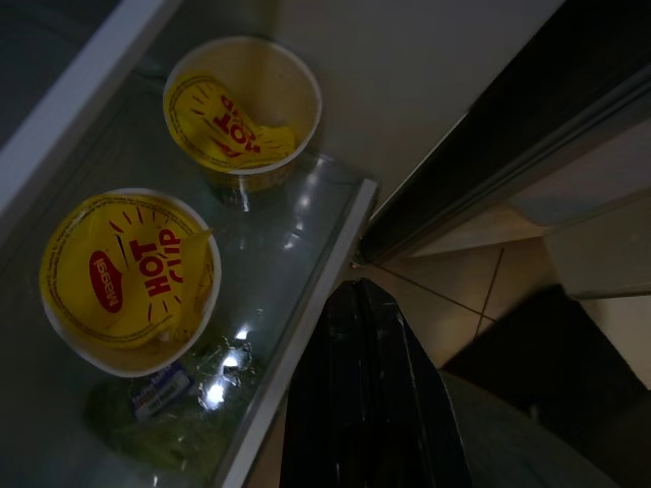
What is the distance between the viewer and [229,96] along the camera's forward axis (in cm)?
26.2

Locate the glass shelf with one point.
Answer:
(296, 264)

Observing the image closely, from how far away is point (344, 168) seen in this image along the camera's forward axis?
13.83 inches

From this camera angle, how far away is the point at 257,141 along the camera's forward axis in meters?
0.276

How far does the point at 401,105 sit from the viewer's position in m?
0.262

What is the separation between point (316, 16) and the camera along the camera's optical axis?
0.219 meters

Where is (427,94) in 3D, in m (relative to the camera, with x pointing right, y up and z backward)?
(0.062, 0.091, -0.246)

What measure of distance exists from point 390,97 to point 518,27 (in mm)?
84

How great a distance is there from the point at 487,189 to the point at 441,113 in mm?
78

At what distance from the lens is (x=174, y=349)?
0.677 feet

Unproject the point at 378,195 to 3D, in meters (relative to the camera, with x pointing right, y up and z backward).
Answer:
(0.049, 0.046, -0.379)

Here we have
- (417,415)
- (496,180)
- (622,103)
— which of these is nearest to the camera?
(417,415)

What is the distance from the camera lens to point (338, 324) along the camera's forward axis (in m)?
0.085

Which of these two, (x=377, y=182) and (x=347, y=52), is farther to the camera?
(x=377, y=182)

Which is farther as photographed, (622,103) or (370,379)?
(622,103)

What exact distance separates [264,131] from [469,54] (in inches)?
5.45

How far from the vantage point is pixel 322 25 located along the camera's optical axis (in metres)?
0.224

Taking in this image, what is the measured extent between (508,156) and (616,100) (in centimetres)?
7.4
